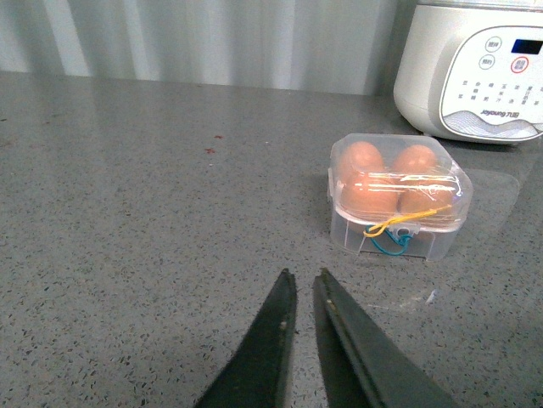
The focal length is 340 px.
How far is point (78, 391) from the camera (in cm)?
16.8
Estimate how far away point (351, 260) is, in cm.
26.0
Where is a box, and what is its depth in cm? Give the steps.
Position in the image: (400, 195)
Edge pixels: (327, 193), (470, 200)
Span in pixels = √((470 − 327)² + (200 − 193)²) = 143 px
Real span ≈ 10.4 cm
Depth = focal length × real span / span in pixels = 340 × 10.4 / 143 = 24.7 cm
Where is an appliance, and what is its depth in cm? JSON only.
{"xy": [468, 84], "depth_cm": 41.6}
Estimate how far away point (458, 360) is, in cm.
19.3
